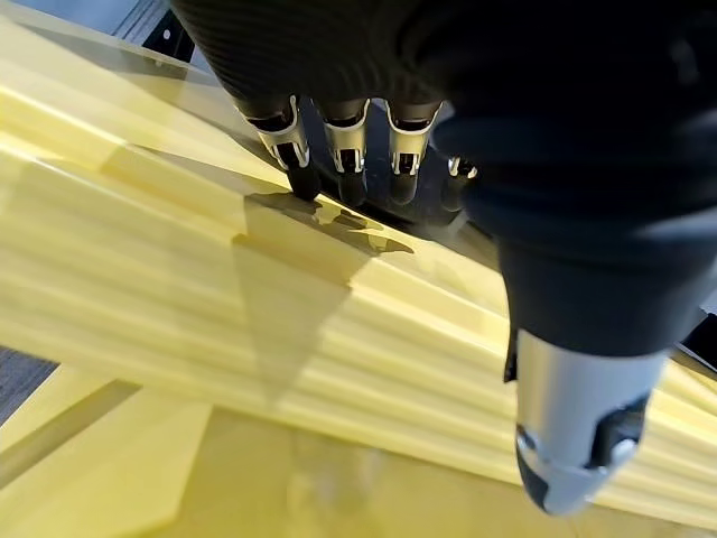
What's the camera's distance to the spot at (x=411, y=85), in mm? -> 73 millimetres
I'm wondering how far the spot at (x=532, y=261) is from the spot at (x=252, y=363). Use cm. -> 7.6 centimetres
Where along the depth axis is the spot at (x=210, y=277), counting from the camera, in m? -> 0.081 metres
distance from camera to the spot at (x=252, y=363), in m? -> 0.099 metres
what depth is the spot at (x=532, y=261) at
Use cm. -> 6.0 centimetres
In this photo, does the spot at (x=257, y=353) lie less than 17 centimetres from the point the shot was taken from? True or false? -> True
